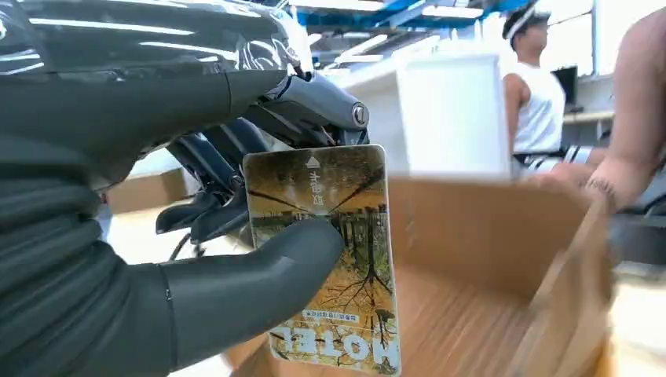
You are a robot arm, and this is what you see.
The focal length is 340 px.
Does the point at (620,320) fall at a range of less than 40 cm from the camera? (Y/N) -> Y.
